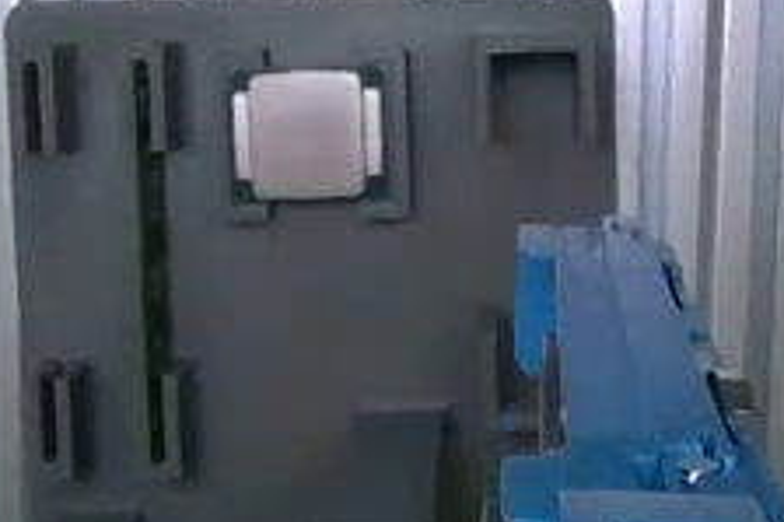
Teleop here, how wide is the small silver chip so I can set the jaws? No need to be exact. 4 cm
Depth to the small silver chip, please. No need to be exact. 46 cm
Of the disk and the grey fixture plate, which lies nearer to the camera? The disk
